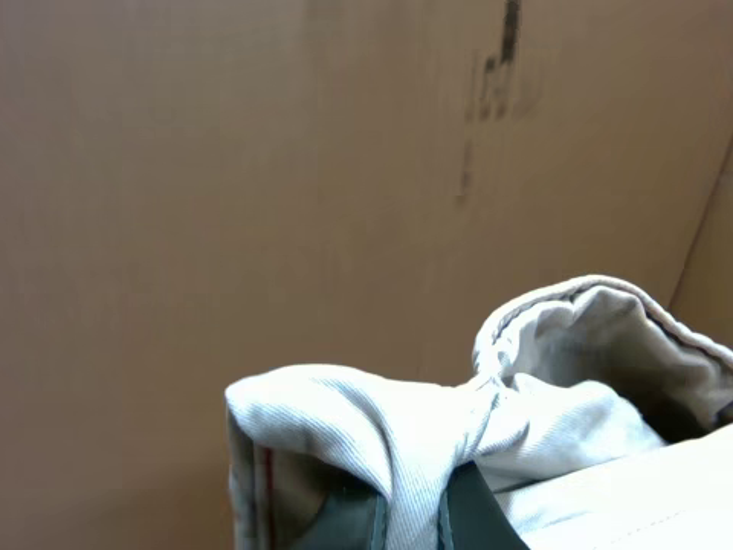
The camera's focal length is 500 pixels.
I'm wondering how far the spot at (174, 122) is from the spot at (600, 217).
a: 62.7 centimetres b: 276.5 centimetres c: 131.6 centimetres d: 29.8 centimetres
a: 62.7 centimetres
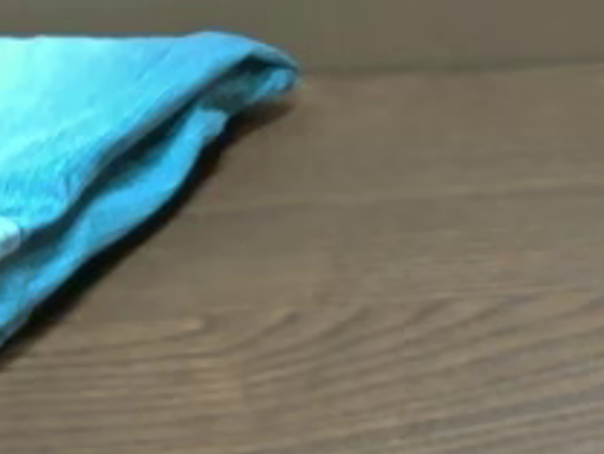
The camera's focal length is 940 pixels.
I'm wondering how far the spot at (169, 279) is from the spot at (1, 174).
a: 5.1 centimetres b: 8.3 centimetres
b: 8.3 centimetres
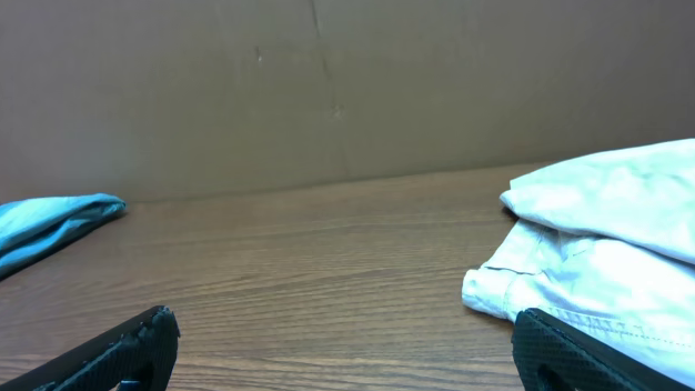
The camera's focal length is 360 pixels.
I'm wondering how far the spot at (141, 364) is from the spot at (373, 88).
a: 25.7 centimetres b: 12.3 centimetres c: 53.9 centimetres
c: 53.9 centimetres
